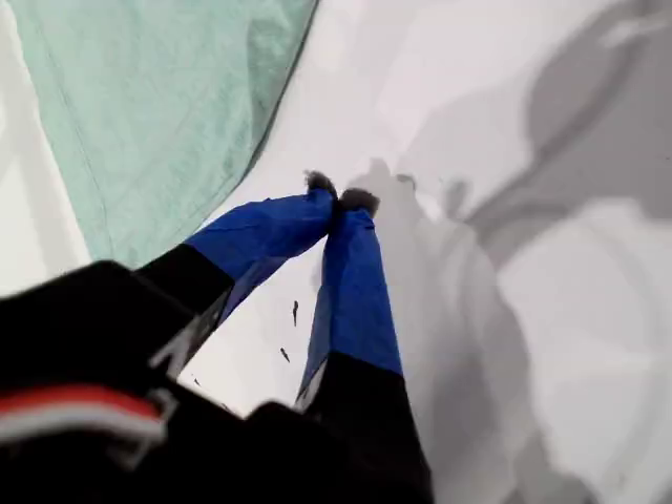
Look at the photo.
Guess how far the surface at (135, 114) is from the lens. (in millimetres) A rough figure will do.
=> approximately 249 mm
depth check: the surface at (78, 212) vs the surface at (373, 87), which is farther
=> the surface at (78, 212)
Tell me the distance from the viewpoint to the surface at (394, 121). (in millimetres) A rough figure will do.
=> approximately 187 mm
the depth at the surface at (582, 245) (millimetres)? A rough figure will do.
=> approximately 155 mm
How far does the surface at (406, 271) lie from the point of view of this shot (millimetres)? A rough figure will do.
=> approximately 187 mm
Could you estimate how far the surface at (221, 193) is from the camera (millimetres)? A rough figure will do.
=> approximately 227 mm
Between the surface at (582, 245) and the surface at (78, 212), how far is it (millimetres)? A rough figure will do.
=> approximately 247 mm
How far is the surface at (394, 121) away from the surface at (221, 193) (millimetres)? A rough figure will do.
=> approximately 85 mm
